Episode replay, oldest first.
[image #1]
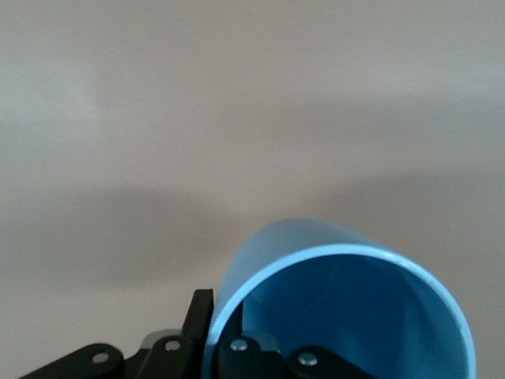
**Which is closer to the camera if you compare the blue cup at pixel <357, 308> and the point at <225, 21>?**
the blue cup at pixel <357, 308>

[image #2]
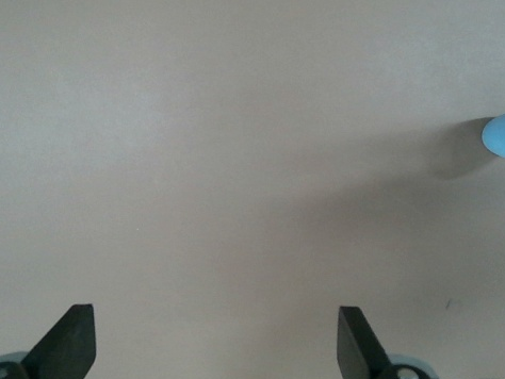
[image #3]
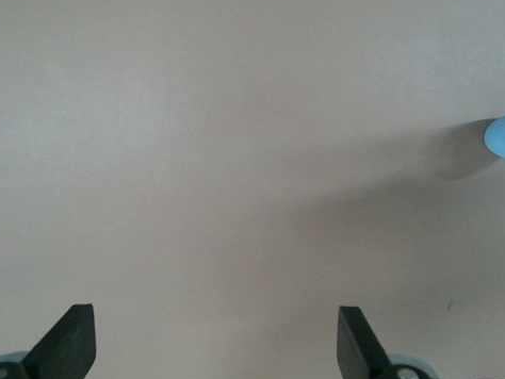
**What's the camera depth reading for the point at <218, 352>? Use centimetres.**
about 66.2 cm

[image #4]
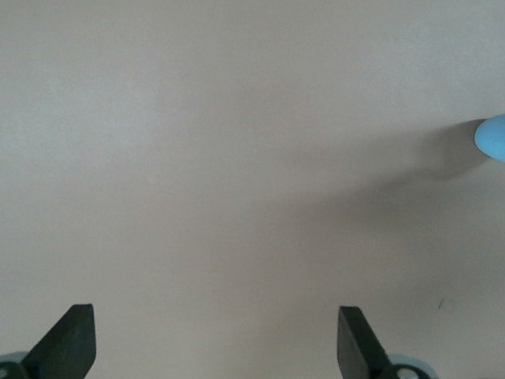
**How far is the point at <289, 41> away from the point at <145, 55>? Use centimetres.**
about 21.1 cm

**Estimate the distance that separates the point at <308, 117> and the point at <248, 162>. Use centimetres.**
about 11.1 cm

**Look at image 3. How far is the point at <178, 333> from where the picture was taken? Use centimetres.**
about 65.6 cm

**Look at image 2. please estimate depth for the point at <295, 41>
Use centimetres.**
about 59.5 cm

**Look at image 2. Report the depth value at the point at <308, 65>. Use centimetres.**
about 60.0 cm

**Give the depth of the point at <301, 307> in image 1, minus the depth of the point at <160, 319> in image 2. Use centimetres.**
-42.8 cm

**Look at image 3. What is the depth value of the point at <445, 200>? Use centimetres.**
about 63.5 cm

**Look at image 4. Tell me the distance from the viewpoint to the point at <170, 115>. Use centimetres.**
about 60.5 cm

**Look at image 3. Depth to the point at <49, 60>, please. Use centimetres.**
about 59.0 cm

